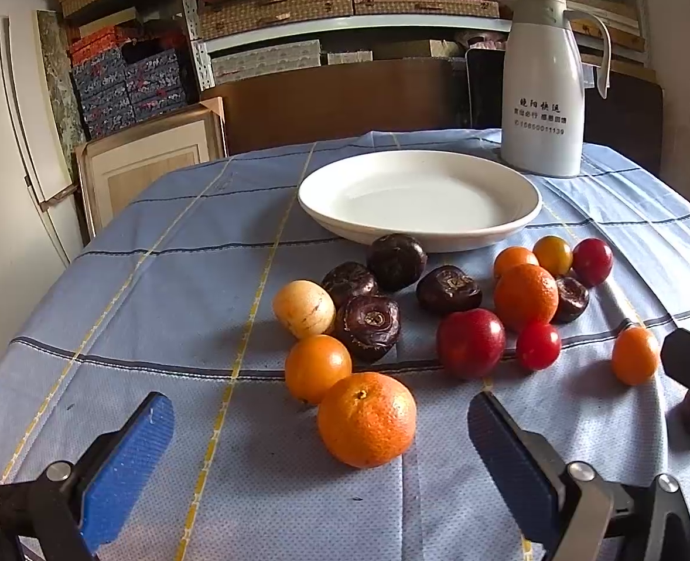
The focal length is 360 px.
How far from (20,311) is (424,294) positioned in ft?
4.35

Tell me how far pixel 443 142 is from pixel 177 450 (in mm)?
629

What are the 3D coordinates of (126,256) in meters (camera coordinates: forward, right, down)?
(0.373, -0.259, -0.031)

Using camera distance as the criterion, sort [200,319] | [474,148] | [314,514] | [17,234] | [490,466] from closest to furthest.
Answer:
[490,466], [314,514], [200,319], [474,148], [17,234]

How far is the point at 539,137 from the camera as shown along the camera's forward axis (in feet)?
1.47

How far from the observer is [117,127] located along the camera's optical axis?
3.905 ft

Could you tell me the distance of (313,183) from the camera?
0.40 meters

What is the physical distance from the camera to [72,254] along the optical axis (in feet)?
3.83

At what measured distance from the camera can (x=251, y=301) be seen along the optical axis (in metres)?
0.28

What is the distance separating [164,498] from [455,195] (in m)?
0.40

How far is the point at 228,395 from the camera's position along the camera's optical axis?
0.678 feet

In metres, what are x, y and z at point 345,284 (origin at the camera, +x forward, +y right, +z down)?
(0.254, 0.000, 0.002)

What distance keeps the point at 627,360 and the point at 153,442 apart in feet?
0.80

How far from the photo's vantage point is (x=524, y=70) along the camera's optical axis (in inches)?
16.28

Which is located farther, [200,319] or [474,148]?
[474,148]

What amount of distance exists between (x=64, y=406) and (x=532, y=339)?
12.82 inches

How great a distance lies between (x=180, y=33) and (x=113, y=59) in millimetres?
297

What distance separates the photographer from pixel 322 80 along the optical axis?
1110 millimetres

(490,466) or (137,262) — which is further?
(137,262)

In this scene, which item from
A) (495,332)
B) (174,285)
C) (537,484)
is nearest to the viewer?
(537,484)

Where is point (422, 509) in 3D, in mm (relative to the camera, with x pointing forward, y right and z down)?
(140, 38, 105)

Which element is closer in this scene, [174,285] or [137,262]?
[174,285]

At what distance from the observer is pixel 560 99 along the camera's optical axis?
0.40 metres
